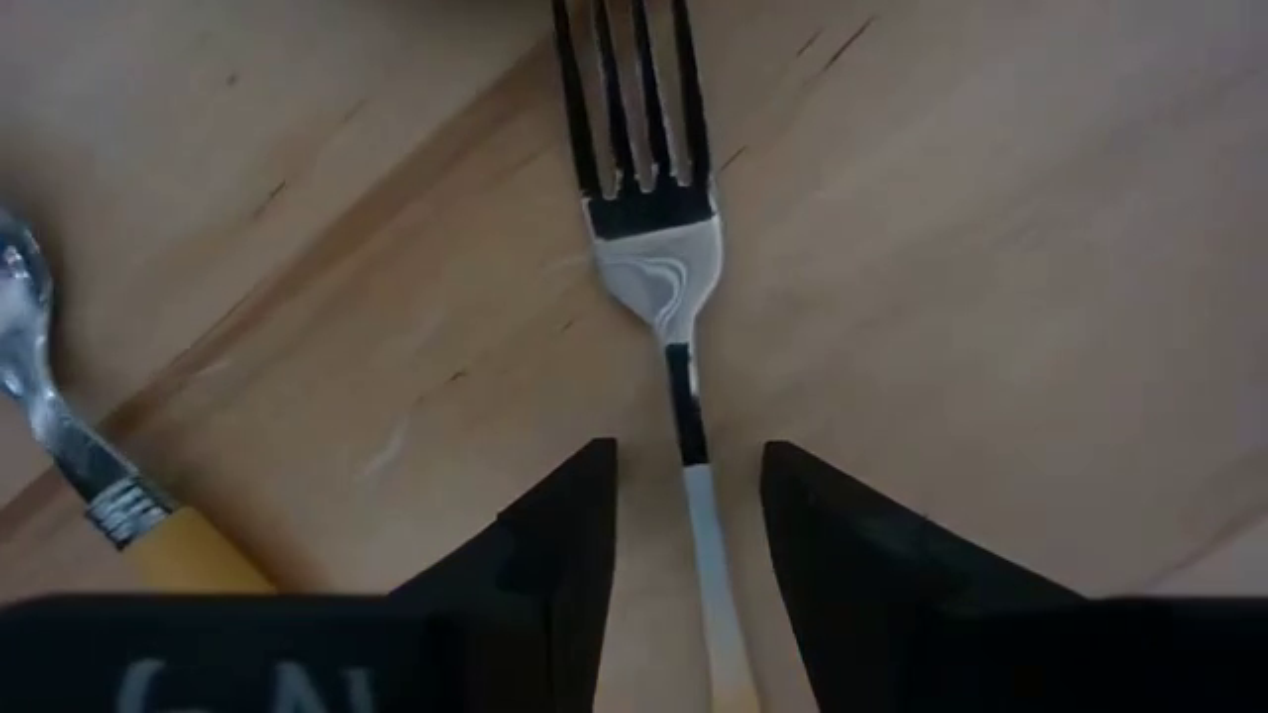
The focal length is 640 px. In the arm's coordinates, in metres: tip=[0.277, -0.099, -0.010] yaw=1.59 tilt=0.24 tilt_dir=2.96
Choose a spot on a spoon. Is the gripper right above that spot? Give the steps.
Spoon: pixel (80, 466)
Going straight down, the gripper lands at: (698, 474)
Error right in the image ≈ -0.104 m
Error up in the image ≈ 0.003 m
Image right, in the arm's axes = (cos(yaw), sin(yaw)) = (cos(1.59), sin(1.59)) = (-0.019, 1.000)
Image up, in the arm's axes = (-sin(yaw), cos(yaw)) = (-1.000, -0.019)
Move = error right * image right + error up * image up = -0.104 * (-0.019, 1.000) + 0.003 * (-1.000, -0.019) = (-0.001, -0.104) m
New position = tip + move = (0.277, -0.099) + (-0.001, -0.104) = (0.276, -0.203) m
Distance to move = sqrt((-0.001)^2 + (-0.104)^2) = 0.104 m
Lined up (within 0.02 m)? 0.104 >= 0.02, so no
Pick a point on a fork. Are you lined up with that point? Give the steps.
Fork: pixel (664, 258)
Going straight down, the gripper lands at: (698, 474)
Error right in the image ≈ -0.006 m
Error up in the image ≈ 0.036 m
Image right, in the arm's axes = (cos(yaw), sin(yaw)) = (cos(1.59), sin(1.59)) = (-0.019, 1.000)
Image up, in the arm's axes = (-sin(yaw), cos(yaw)) = (-1.000, -0.019)
Move = error right * image right + error up * image up = -0.006 * (-0.019, 1.000) + 0.036 * (-1.000, -0.019) = (-0.036, -0.007) m
New position = tip + move = (0.277, -0.099) + (-0.036, -0.007) = (0.241, -0.106) m
Distance to move = sqrt((-0.036)^2 + (-0.007)^2) = 0.037 m
Lined up (within 0.02 m)? 0.037 >= 0.02, so no
